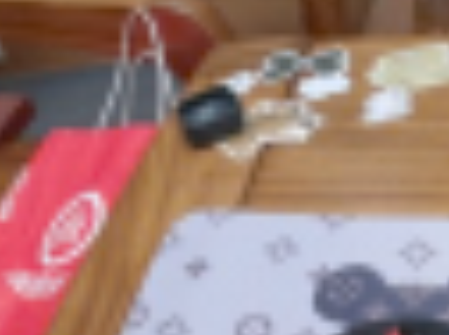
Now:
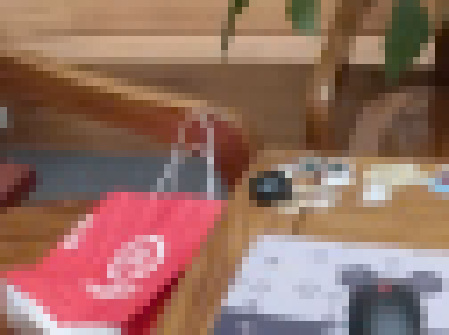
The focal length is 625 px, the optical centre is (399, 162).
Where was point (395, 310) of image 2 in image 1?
out of view
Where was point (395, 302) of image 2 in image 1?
out of view
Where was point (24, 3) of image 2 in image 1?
out of view
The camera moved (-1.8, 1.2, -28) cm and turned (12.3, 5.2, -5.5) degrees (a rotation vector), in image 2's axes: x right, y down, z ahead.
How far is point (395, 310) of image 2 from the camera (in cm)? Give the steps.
In image 1: out of view, so can't triangulate
Depth ≈ 45.4 cm
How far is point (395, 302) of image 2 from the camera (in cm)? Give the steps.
In image 1: out of view, so can't triangulate
Depth ≈ 46.2 cm
